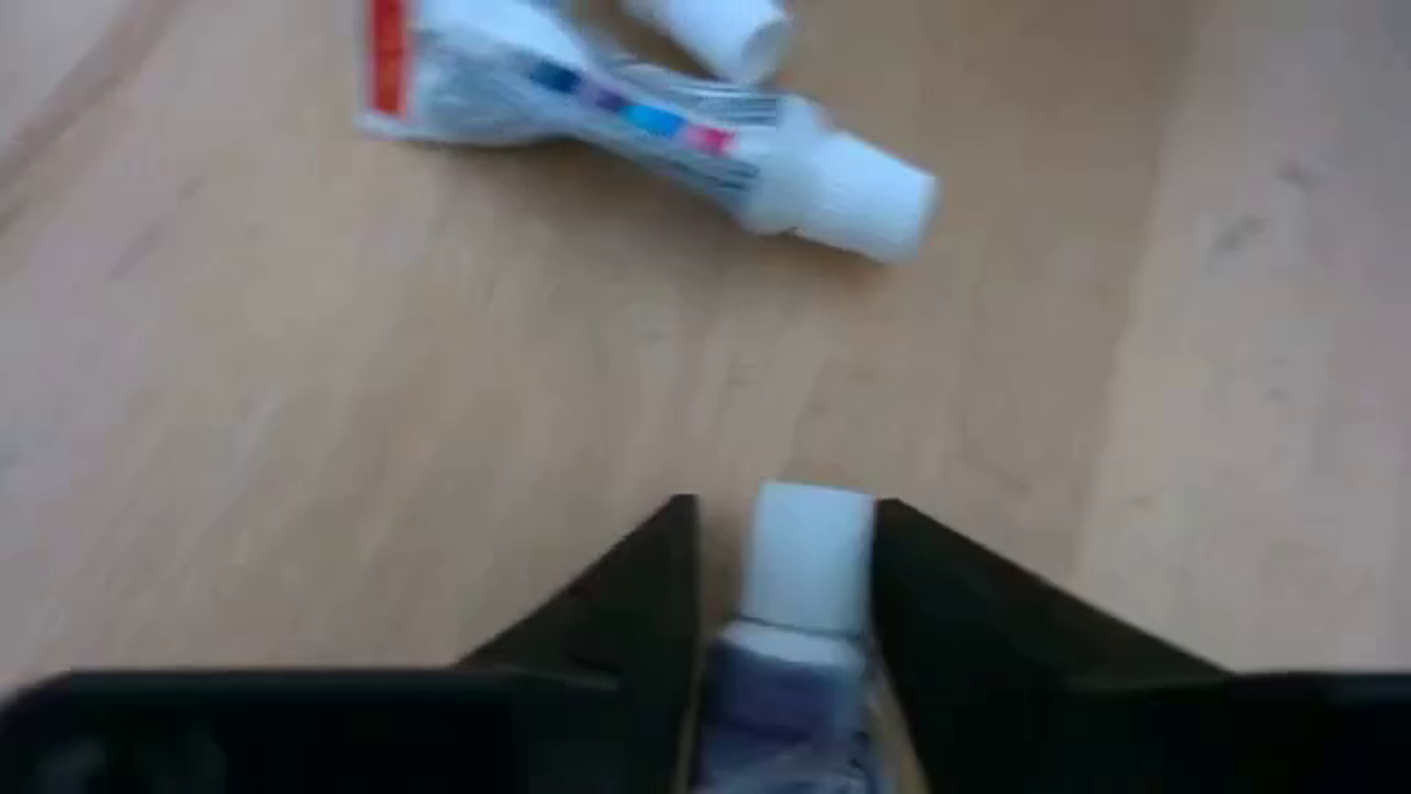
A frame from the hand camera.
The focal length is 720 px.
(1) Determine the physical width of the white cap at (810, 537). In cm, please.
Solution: 1.5 centimetres.
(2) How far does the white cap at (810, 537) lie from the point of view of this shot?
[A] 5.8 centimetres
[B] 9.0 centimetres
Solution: B
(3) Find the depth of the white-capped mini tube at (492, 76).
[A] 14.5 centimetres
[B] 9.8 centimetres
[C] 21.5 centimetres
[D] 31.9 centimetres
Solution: B
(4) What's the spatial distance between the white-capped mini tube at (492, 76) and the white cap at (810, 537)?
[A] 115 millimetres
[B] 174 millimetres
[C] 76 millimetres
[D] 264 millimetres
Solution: C
